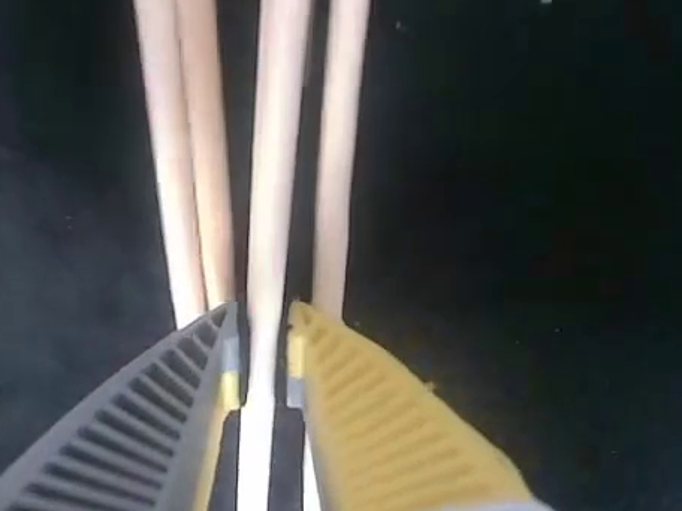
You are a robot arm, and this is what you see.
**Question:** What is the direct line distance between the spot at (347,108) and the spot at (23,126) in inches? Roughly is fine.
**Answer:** 2 inches

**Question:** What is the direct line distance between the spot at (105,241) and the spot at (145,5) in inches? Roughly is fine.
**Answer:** 2 inches

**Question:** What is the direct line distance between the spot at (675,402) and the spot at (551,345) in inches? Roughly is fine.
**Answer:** 1 inch

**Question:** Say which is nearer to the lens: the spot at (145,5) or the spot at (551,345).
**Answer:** The spot at (145,5)

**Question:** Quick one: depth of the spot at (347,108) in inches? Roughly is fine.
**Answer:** 4 inches

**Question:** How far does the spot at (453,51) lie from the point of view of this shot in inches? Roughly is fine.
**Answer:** 4 inches

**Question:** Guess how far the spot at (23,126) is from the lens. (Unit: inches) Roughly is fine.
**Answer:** 5 inches

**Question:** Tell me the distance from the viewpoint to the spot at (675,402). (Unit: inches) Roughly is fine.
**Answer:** 6 inches

